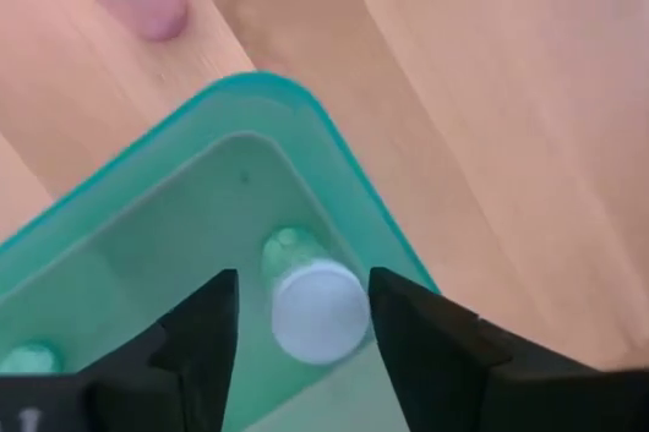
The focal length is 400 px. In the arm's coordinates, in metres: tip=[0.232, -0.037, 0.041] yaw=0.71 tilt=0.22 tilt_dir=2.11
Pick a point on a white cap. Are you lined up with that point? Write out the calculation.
White cap: pixel (318, 295)
Where the gripper would land: (309, 287)
Gap right in the picture ~ 0.001 m
Gap up in the picture ~ 0.001 m
Picture right, in the arm's axes = (cos(yaw), sin(yaw)) = (cos(0.71), sin(0.71)) = (0.758, 0.652)
Picture up, in the arm's axes = (-sin(yaw), cos(yaw)) = (-0.652, 0.758)
Move = gap right * picture right + gap up * picture up = 0.001 * (0.758, 0.652) + 0.001 * (-0.652, 0.758) = (0.000, 0.001) m
New position = tip + move = (0.232, -0.037) + (0.000, 0.001) = (0.232, -0.036) m
Length of the move = sqrt(0.000**2 + 0.001**2) = 0.001 m
Lined up (within 0.02 m)? 0.001 < 0.02, so yes
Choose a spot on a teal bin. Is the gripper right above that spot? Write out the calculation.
Teal bin: pixel (240, 173)
Where the gripper would land: (309, 287)
Gap right in the picture ~ -0.021 m
Gap up in the picture ~ 0.030 m
Picture right, in the arm's axes = (cos(yaw), sin(yaw)) = (cos(0.71), sin(0.71)) = (0.758, 0.652)
Picture up, in the arm's axes = (-sin(yaw), cos(yaw)) = (-0.652, 0.758)
Move = gap right * picture right + gap up * picture up = -0.021 * (0.758, 0.652) + 0.030 * (-0.652, 0.758) = (-0.035, 0.009) m
New position = tip + move = (0.232, -0.037) + (-0.035, 0.009) = (0.197, -0.028) m
Length of the move = sqrt((-0.035)**2 + 0.009**2) = 0.036 m
Lined up (within 0.02 m)? 0.036 >= 0.02, so no
